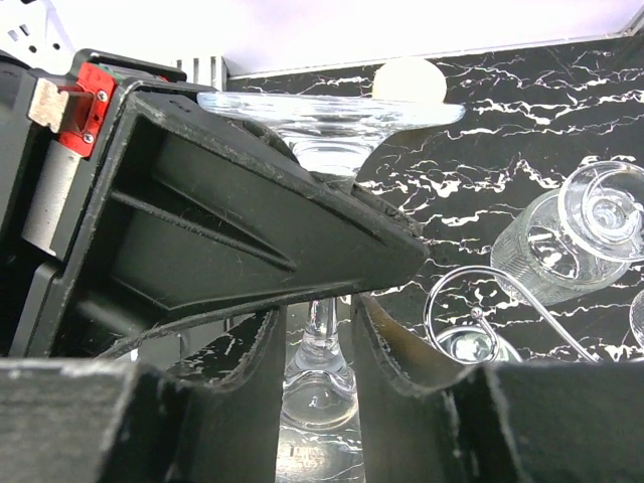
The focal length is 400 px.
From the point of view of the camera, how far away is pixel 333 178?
109 mm

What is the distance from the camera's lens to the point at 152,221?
10.5cm

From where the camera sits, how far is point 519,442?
3.1 centimetres

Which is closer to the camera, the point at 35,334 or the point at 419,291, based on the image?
the point at 35,334

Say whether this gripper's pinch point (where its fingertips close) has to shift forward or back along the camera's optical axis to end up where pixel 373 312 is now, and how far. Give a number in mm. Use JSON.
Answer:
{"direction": "back", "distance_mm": 36}

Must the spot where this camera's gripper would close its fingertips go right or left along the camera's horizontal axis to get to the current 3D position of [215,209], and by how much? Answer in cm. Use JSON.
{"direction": "left", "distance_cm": 2.7}

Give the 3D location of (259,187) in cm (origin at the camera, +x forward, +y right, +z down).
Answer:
(9.9, -1.7, -1.5)

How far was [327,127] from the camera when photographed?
10.4cm

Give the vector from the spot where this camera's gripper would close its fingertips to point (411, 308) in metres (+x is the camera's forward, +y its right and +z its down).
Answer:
(0.384, 0.117, 0.065)

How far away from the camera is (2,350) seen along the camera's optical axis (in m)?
0.11

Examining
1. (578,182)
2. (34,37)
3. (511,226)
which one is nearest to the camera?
(578,182)

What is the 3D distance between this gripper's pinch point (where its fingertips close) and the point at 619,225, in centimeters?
16.8

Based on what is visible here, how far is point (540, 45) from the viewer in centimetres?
65.0

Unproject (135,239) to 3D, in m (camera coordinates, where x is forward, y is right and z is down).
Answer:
(0.108, -0.053, -0.002)

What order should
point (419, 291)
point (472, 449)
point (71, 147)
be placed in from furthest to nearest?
point (419, 291) > point (71, 147) > point (472, 449)

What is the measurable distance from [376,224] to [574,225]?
0.16m

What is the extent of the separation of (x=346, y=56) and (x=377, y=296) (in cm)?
40.6

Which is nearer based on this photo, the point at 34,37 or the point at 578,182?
the point at 578,182

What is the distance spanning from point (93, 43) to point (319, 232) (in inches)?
28.52

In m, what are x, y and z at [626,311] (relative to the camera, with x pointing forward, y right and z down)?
(0.517, 0.398, 0.087)

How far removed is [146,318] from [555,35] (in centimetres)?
80.2

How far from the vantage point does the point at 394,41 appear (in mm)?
670

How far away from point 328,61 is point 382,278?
640 millimetres

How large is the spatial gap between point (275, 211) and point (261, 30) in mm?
636

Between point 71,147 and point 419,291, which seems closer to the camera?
point 71,147

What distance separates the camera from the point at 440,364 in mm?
76

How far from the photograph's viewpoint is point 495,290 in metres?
0.53
